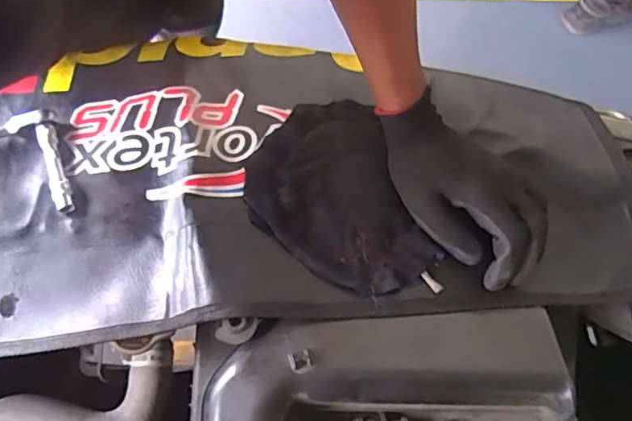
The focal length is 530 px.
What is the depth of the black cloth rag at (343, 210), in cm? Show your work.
Opposite edges: (298, 104), (392, 293)
Real size ≈ 19.2 cm
Size in pixels = √((392 - 298)² + (293 - 104)²) = 211 px
Depth = focal length · real size / size in pixels = 530 · 19.2 / 211 = 48.2 cm
